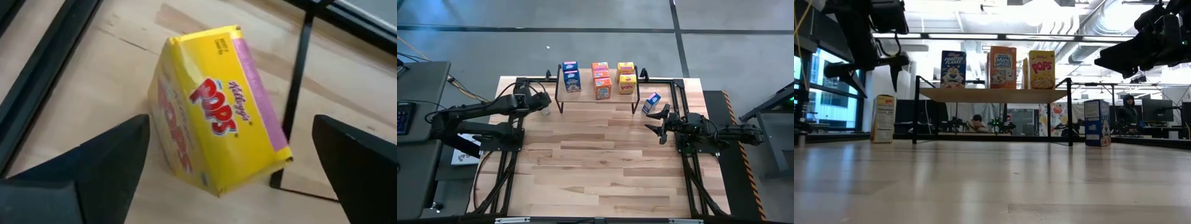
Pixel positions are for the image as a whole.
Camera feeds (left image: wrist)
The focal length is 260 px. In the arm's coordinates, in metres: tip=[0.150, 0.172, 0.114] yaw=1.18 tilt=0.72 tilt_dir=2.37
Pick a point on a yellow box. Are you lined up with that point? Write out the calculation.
Yellow box: at (221, 108)
Spot straight below the gripper: (235, 127)
Offset right in the picture ≈ -0.006 m
Offset up in the picture ≈ 0.007 m
Picture right, in the arm's axes = (cos(yaw), sin(yaw)) = (cos(1.18), sin(1.18)) = (0.381, 0.925)
Picture up, in the arm's axes = (-sin(yaw), cos(yaw)) = (-0.925, 0.381)
Move = offset right × picture right + offset up × picture up = -0.006 × (0.381, 0.925) + 0.007 × (-0.925, 0.381) = (-0.009, -0.003) m
New position = tip + move = (0.150, 0.172) + (-0.009, -0.003) = (0.141, 0.169) m
Distance to move = √((-0.009)² + (-0.003)²) = 0.009 m
Lined up (within 0.02 m)? 0.009 < 0.02, so yes
